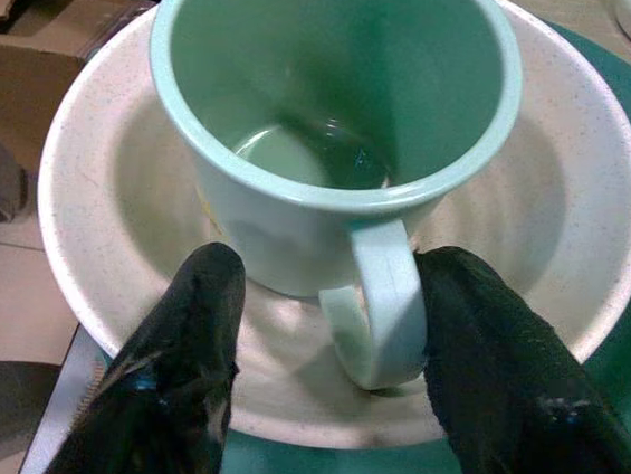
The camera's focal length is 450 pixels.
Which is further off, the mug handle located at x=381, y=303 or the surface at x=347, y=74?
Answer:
surface at x=347, y=74
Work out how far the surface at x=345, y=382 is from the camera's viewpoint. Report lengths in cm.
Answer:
11.4
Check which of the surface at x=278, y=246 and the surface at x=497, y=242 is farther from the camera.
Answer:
surface at x=497, y=242
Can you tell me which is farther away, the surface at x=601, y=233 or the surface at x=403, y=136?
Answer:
surface at x=403, y=136
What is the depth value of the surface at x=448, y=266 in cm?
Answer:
8.4
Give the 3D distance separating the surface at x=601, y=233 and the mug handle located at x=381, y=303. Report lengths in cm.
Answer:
7.0
